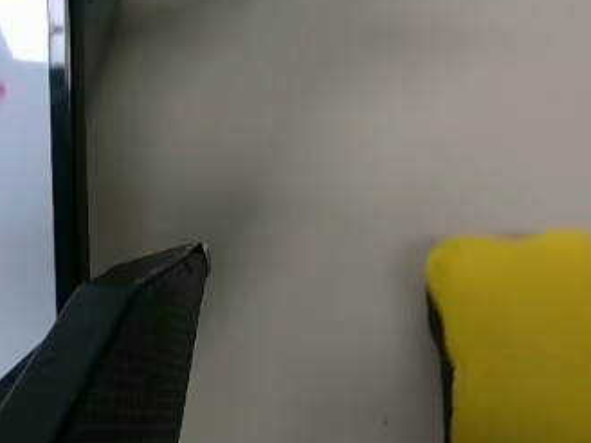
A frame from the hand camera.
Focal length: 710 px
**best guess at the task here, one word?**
Erasing

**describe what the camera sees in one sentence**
A blurry close-up of a plain beige surface with a yellow, dark-sided block that looks like an eraser at lower right, a dark ridged gripper finger at lower left, and a black-edged white panel along the left.

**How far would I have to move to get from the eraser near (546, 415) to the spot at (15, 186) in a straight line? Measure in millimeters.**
Roughly 120 mm in a straight line.

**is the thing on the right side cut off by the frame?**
Yes, at the right edge

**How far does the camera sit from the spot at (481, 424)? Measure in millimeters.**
Approximately 141 mm.

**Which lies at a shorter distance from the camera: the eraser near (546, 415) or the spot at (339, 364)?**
The eraser near (546, 415) is nearer.

